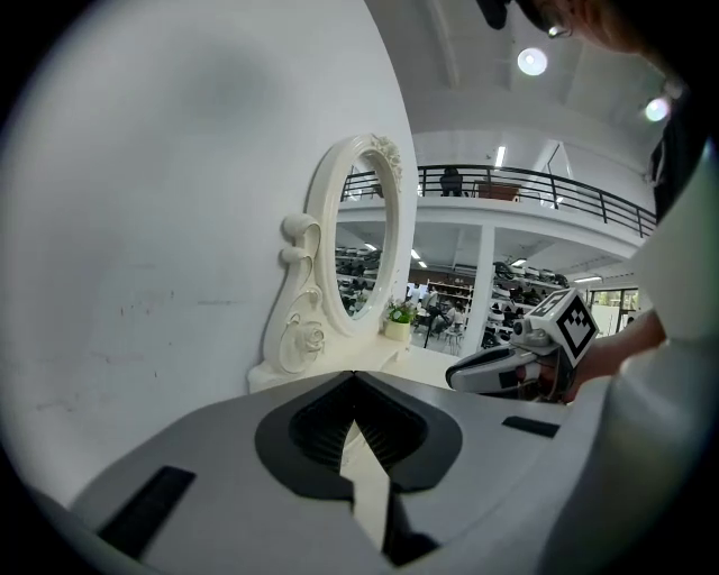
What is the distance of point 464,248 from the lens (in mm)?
3895

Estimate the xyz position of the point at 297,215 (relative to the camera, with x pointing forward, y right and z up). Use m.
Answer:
(0.292, -0.114, 0.137)

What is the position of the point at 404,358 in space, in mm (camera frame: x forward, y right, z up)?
(749, 220, -334)

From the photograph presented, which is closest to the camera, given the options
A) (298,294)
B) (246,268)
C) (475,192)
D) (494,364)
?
(494,364)

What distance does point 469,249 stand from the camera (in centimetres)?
385.8

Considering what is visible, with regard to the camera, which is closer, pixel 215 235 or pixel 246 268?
pixel 215 235

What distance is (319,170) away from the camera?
12.64 inches

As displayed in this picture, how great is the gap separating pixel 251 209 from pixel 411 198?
1142mm

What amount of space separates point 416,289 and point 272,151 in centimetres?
578.2

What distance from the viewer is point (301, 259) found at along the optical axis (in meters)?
0.297

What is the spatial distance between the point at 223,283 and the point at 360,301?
480mm

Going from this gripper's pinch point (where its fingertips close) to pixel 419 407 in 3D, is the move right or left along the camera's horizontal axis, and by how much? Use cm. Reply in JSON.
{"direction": "right", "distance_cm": 1.7}

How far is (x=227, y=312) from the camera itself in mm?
227

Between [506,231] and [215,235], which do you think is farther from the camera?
[506,231]

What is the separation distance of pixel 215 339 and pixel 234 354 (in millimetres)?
45

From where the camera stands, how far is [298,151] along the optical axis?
0.276 m

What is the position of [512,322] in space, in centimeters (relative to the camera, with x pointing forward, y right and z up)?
(225.2, 262.1, -58.8)

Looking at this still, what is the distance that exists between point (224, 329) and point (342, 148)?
1.460 ft

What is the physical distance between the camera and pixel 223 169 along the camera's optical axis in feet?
0.575

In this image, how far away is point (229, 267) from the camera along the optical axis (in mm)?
223

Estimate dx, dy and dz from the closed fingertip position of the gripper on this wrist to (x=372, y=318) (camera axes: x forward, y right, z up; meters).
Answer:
(0.540, 0.047, -0.064)

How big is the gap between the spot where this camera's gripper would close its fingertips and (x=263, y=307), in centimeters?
25.2

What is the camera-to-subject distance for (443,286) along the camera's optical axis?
5320 millimetres

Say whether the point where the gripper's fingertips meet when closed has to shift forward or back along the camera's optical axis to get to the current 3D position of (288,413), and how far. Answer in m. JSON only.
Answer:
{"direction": "back", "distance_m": 0.056}

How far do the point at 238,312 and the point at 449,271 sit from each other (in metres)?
6.064

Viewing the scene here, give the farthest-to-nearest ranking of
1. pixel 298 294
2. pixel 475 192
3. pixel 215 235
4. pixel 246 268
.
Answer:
1. pixel 475 192
2. pixel 298 294
3. pixel 246 268
4. pixel 215 235

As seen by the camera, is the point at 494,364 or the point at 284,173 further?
the point at 284,173
